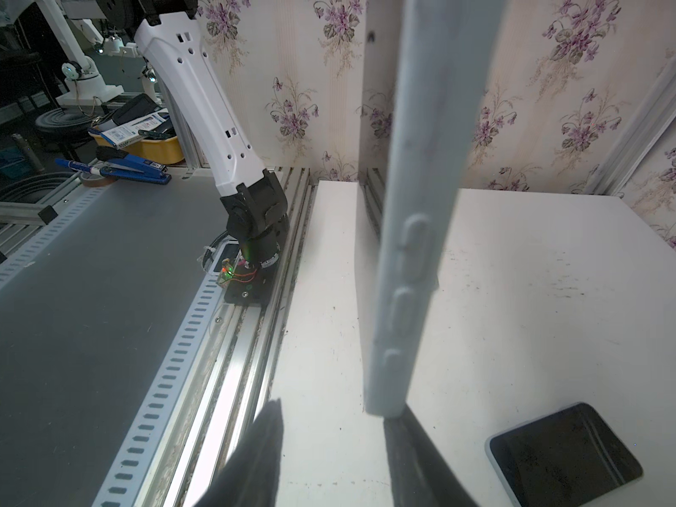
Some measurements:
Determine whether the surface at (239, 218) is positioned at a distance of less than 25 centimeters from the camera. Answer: No.
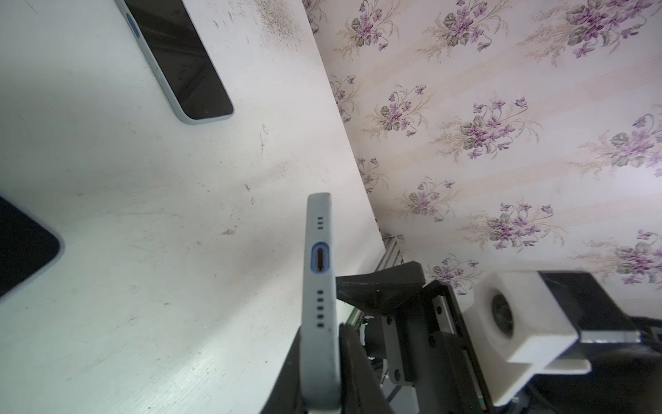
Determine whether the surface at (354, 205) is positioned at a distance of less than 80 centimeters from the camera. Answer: Yes.
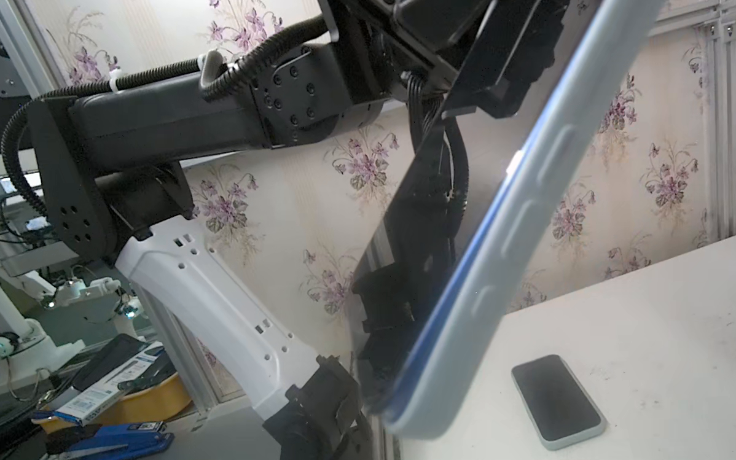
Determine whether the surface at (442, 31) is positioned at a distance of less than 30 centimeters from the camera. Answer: Yes.
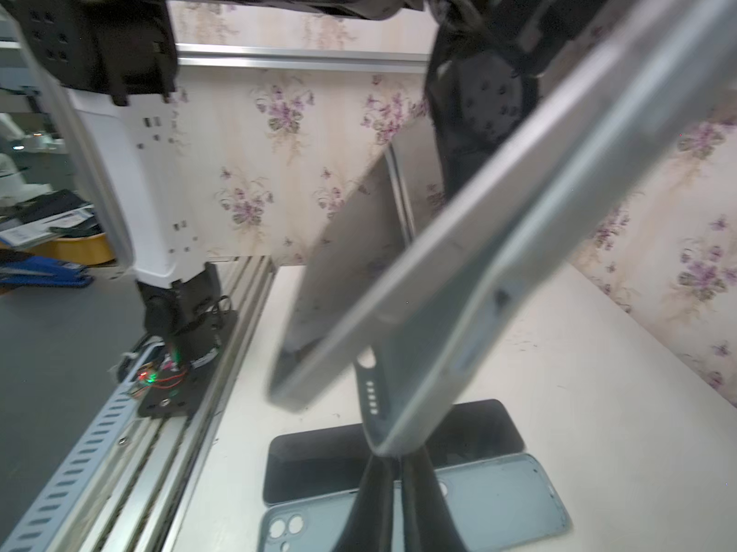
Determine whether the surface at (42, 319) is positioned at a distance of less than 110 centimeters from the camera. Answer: Yes.
